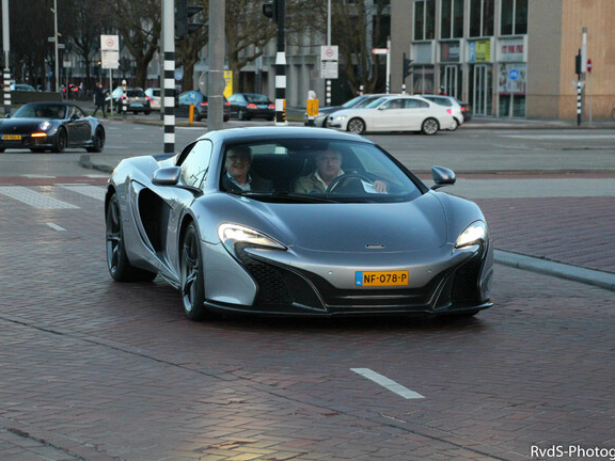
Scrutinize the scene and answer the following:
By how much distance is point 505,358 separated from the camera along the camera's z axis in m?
7.20

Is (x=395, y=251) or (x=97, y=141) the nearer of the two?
(x=395, y=251)

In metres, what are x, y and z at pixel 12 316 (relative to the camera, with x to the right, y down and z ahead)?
(-1.98, 0.58, 8.47)

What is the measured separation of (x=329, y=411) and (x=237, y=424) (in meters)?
0.47

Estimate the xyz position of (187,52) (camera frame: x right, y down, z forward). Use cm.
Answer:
(-649, -961, 6827)

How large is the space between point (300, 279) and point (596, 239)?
5.90m

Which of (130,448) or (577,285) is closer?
(130,448)

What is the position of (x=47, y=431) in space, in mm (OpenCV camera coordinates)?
(-1111, 860, 5401)

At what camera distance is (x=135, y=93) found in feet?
232

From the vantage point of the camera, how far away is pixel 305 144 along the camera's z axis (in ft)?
29.5

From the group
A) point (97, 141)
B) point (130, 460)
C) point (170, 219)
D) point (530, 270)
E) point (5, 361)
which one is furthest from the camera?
point (97, 141)

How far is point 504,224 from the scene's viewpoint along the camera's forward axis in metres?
14.4

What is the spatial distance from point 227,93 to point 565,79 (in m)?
27.8

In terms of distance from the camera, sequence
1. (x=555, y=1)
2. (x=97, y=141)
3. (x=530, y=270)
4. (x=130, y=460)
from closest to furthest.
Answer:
(x=130, y=460)
(x=530, y=270)
(x=97, y=141)
(x=555, y=1)

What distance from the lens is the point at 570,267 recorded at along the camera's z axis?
1096cm

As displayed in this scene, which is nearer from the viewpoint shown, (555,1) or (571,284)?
(571,284)

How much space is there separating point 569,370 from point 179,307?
3.13m

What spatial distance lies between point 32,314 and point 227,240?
160 cm

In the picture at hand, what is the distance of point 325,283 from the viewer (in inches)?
302

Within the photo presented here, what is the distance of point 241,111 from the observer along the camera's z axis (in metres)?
59.1

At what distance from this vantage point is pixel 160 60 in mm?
70521

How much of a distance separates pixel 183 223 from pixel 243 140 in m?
0.82

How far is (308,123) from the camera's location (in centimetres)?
3684
